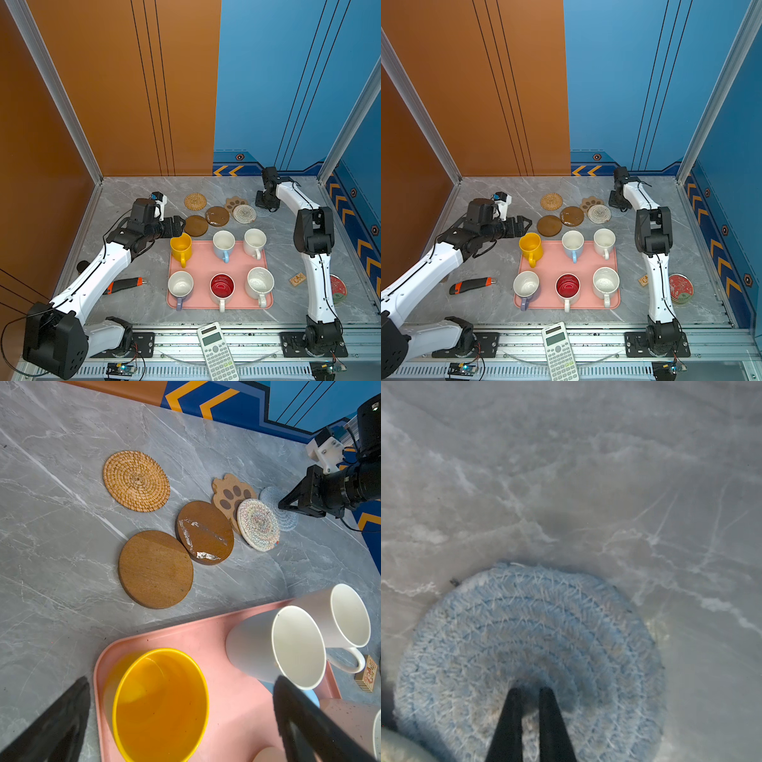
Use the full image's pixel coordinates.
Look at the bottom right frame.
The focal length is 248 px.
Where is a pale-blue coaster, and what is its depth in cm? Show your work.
Pixel: (531, 628)
Opposite edges: (398, 671), (665, 678)
Size in pixels = sqrt((665 - 398)^2 + (678 - 671)^2) = 267 px
Real size: about 10.8 cm
Distance from the camera = focal length * real size / size in pixels = 248 * 10.8 / 267 = 10.0 cm
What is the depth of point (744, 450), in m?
0.090
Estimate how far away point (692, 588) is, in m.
0.096
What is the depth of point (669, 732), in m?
0.101
